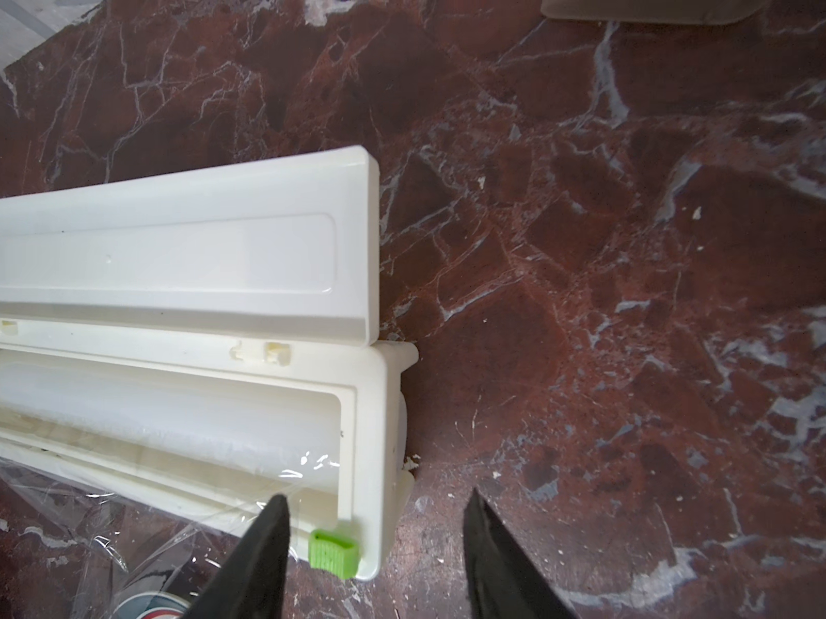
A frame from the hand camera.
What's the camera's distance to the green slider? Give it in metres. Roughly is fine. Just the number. 0.14
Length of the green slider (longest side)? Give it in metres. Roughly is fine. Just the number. 0.02
